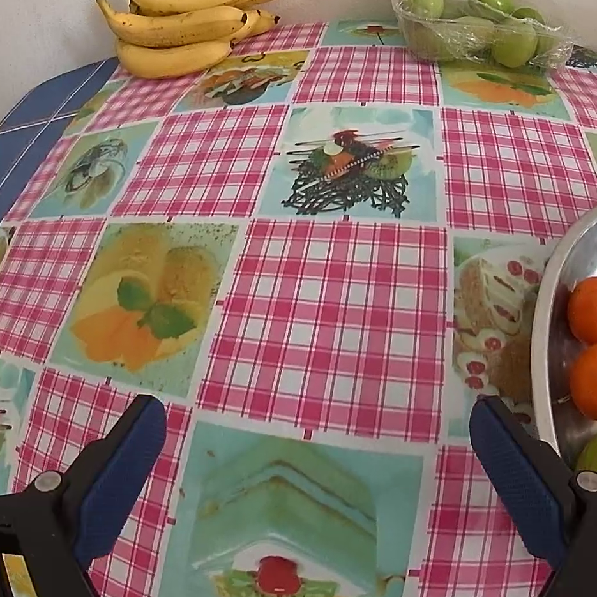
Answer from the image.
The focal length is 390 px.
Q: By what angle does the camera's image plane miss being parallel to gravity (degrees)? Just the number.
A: 60
